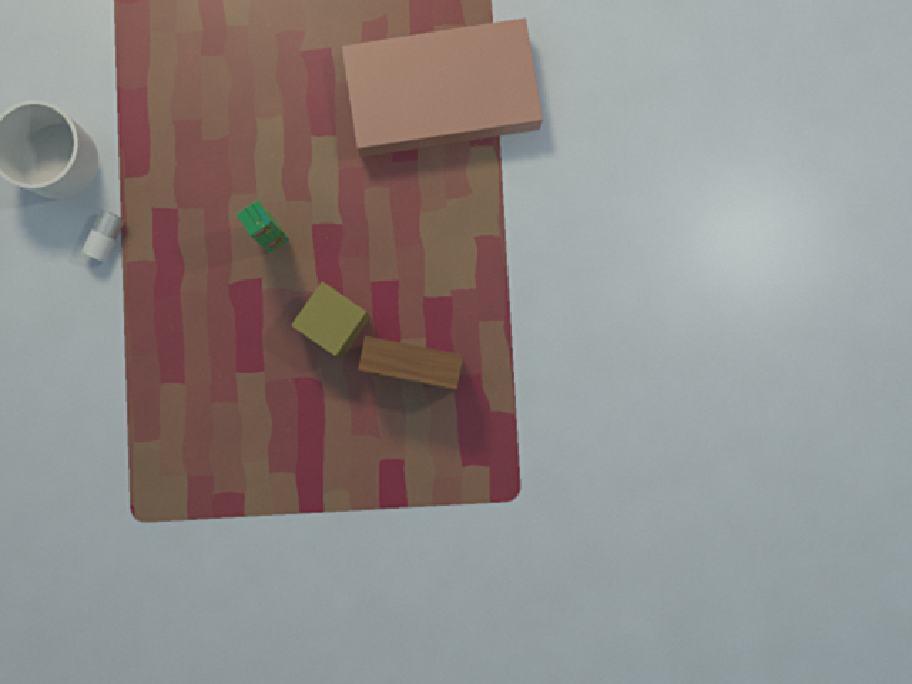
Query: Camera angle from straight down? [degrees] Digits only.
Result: 4
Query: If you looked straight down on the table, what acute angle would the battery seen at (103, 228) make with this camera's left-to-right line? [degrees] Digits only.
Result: 66
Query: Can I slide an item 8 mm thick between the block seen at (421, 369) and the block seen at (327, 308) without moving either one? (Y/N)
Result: Y
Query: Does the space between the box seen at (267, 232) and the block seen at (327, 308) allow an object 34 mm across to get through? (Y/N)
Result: Y
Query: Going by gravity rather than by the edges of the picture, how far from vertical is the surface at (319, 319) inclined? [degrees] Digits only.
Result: 90
